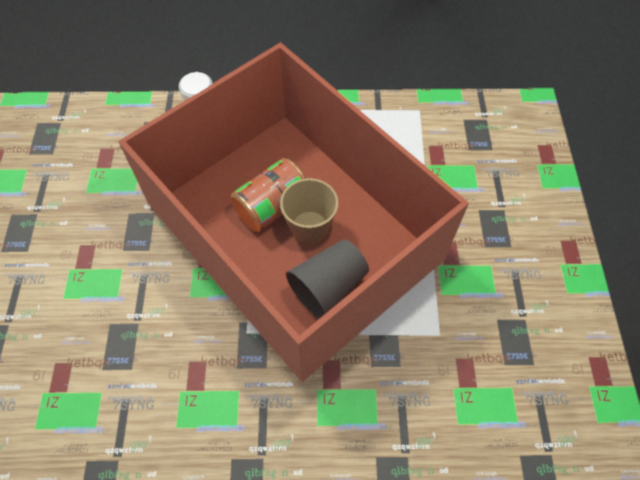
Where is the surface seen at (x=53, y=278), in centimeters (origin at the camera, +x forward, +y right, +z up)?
(91.2, -41.9, -6.0)

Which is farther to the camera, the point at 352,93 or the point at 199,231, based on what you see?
the point at 352,93

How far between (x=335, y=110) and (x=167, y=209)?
29.7cm

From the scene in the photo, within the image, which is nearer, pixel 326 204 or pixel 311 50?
pixel 326 204

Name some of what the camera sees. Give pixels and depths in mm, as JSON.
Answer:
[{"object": "can", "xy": [265, 194], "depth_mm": 899}]

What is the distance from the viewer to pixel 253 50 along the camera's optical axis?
7.596 ft

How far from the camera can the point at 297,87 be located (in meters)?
0.95

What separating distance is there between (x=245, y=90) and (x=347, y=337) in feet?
1.39

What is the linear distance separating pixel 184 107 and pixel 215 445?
19.15 inches

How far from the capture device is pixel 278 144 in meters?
1.04

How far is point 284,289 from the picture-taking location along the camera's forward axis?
2.954 ft

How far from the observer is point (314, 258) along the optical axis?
844 mm

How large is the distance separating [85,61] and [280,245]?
1.75 metres

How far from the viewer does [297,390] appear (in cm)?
82.9

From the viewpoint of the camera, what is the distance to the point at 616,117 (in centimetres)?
215.3

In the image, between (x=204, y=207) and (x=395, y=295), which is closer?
(x=395, y=295)

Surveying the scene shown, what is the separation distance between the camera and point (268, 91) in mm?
977

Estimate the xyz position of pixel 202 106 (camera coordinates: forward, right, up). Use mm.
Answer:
(890, -180, 204)
